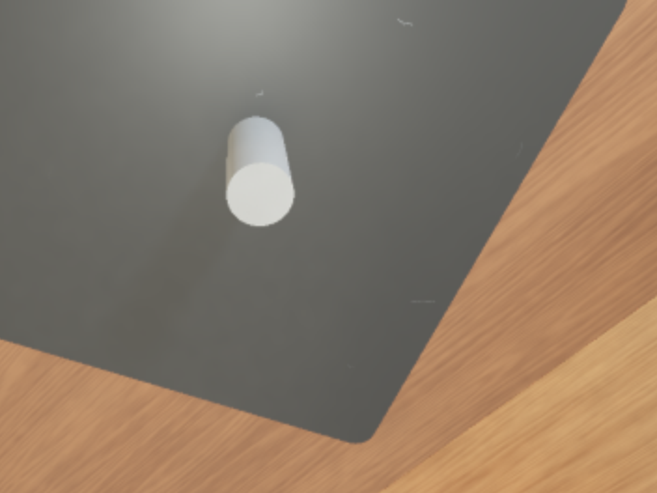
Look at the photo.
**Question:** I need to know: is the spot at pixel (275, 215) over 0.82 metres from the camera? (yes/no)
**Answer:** No.

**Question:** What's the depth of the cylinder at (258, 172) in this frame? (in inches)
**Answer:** Roughly 13.5 inches.

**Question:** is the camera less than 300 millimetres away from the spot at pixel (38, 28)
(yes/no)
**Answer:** No.

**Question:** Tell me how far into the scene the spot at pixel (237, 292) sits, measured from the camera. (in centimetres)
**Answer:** Roughly 45.4 centimetres.

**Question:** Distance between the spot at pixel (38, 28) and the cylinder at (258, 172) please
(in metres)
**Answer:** Roughly 0.144 metres.

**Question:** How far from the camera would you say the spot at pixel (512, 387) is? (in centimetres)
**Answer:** Roughly 50.8 centimetres.

